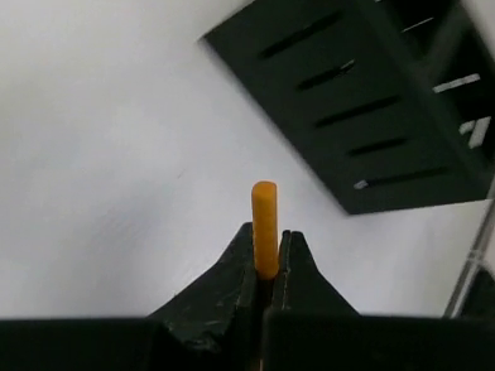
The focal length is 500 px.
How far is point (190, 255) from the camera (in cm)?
31.9
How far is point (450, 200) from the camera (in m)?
0.345
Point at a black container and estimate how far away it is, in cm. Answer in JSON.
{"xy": [366, 62], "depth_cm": 29.2}
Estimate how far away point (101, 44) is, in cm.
30.0
